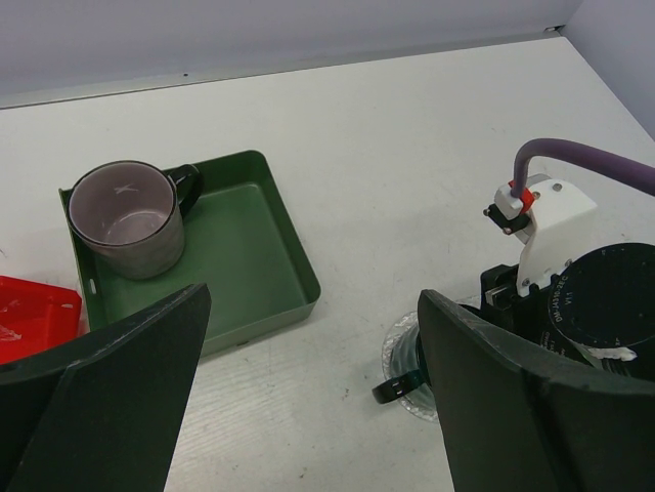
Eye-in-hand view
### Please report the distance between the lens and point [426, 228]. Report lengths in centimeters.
49

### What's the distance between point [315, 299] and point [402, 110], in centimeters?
34

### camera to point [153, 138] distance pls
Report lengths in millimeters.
487

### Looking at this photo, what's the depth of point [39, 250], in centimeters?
40

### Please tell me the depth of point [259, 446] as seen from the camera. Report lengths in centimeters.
36

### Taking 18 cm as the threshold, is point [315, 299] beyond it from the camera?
yes

